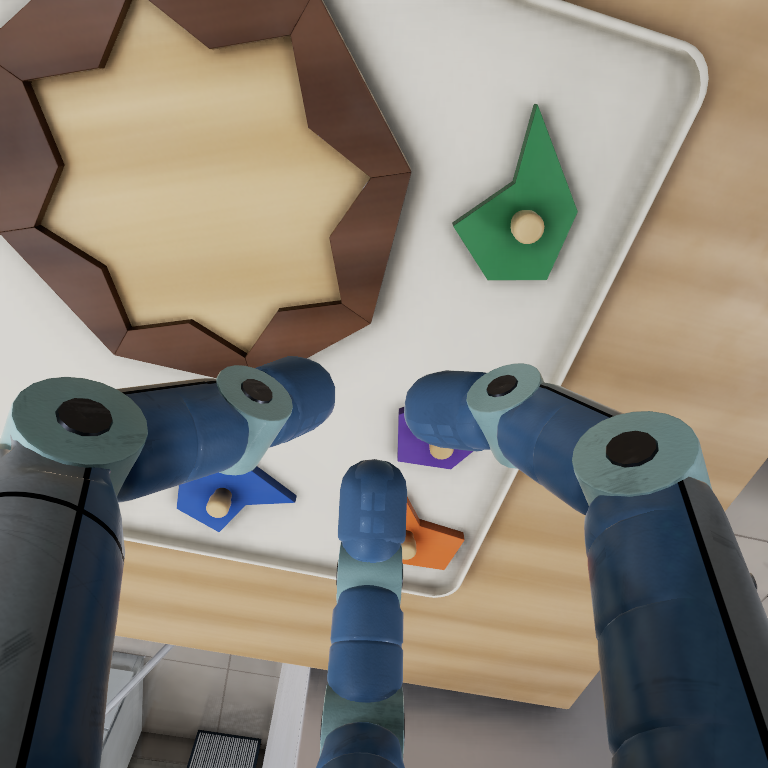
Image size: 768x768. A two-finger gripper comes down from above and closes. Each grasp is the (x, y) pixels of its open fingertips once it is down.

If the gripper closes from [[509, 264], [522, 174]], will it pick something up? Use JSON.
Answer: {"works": true}

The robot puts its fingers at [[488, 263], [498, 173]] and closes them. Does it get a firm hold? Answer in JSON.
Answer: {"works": false, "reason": "slips"}

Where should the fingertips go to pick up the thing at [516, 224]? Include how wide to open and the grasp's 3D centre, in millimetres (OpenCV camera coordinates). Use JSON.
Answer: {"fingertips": [[493, 245], [555, 196]], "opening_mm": 37, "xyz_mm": [71, -82, 263]}

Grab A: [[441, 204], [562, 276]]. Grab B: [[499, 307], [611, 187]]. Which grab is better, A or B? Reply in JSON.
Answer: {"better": "A", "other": "slips"}

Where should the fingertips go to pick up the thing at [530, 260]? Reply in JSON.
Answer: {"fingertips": [[467, 282], [580, 156]]}

